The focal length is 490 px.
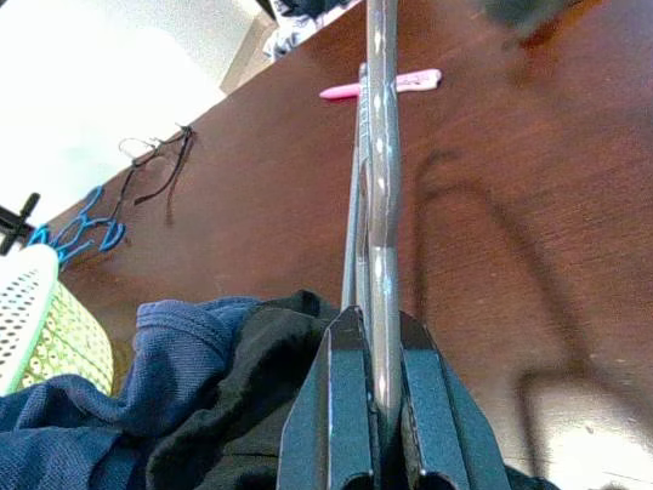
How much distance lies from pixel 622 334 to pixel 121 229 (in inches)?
22.13

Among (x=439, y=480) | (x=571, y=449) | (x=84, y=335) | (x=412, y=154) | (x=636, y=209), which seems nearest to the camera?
(x=439, y=480)

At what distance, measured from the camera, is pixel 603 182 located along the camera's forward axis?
0.22 meters

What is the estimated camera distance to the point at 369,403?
0.247ft

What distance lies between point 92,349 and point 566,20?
390 millimetres

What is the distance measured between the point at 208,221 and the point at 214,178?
68 millimetres

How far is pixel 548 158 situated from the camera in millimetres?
243

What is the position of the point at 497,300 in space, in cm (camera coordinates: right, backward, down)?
(7.7, -21.9, 2.5)

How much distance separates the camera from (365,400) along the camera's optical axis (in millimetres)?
74

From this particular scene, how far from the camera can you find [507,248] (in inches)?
9.05

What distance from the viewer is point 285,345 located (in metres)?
0.20

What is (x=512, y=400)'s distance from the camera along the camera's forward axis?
190 mm

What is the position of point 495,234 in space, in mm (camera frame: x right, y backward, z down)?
(82, -238, -5)

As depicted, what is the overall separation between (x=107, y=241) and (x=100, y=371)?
0.30 meters

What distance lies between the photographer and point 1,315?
38.0 centimetres

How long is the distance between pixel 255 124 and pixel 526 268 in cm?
37.2

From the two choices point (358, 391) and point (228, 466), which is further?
point (228, 466)

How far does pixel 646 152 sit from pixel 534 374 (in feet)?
0.36

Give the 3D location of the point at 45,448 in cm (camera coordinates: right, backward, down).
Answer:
(-10.7, -18.5, 7.7)

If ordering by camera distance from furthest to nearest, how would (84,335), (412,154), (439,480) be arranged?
(84,335), (412,154), (439,480)

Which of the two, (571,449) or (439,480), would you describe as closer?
(439,480)

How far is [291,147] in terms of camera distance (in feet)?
1.43

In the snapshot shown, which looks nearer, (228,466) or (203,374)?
(228,466)
